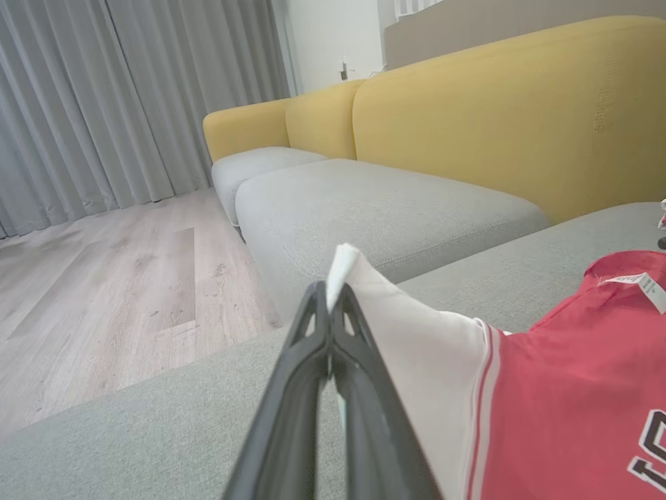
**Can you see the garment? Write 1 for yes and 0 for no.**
1

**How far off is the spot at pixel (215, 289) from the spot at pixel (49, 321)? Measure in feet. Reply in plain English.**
Approximately 2 feet.

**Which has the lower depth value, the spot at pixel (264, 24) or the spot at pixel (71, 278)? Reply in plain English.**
Should be the spot at pixel (71, 278).

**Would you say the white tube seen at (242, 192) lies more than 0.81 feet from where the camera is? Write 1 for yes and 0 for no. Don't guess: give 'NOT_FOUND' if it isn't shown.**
NOT_FOUND

